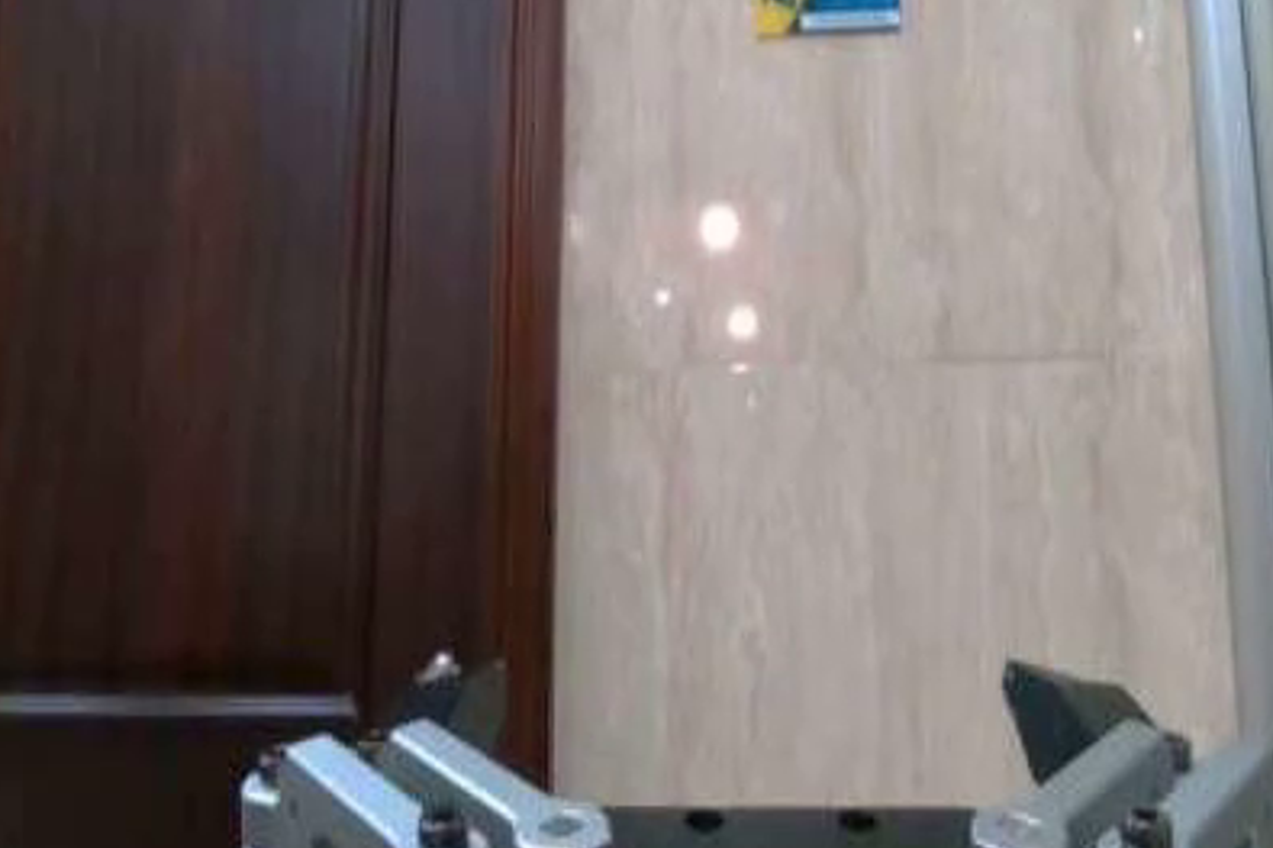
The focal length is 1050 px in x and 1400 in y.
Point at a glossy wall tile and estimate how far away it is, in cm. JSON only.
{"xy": [891, 411], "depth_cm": 78.7}
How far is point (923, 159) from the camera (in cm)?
81.5
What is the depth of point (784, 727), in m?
0.76
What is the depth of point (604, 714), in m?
0.77
